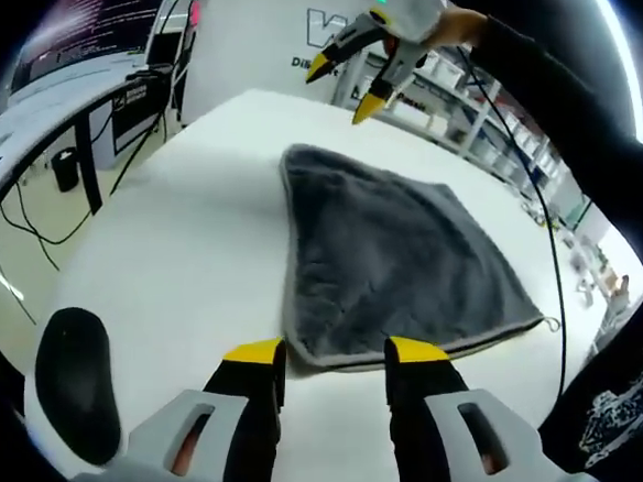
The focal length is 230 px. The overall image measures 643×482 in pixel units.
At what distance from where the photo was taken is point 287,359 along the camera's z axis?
0.437 ft

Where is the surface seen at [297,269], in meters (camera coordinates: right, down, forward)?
(-0.019, 0.022, 0.182)

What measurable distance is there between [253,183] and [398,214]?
18.3cm

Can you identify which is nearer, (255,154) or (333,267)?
(333,267)

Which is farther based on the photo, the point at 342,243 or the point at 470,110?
the point at 470,110

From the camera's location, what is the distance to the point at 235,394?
0.06 meters

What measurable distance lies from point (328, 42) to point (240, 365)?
2.80 meters

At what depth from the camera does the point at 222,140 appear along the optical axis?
0.34 meters

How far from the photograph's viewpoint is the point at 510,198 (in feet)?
3.02

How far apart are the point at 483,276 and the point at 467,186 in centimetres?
52.8

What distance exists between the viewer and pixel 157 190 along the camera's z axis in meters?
0.21

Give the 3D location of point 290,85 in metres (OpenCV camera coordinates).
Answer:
(-0.367, -1.703, 2.143)

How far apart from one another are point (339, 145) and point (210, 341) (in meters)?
0.46

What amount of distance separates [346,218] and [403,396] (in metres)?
0.20

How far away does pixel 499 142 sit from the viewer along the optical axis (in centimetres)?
278.3

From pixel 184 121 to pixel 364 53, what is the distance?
6.819ft

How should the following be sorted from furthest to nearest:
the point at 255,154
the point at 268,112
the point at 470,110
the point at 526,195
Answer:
the point at 526,195
the point at 470,110
the point at 268,112
the point at 255,154

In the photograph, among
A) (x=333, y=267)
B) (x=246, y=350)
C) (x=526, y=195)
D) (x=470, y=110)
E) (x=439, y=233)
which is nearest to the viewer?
(x=246, y=350)

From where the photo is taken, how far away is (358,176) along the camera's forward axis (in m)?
0.33

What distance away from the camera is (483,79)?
2.00m

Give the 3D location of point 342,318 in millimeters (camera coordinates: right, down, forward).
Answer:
(15, 54, 158)

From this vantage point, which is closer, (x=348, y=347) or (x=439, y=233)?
(x=348, y=347)

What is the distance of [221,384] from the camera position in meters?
0.07
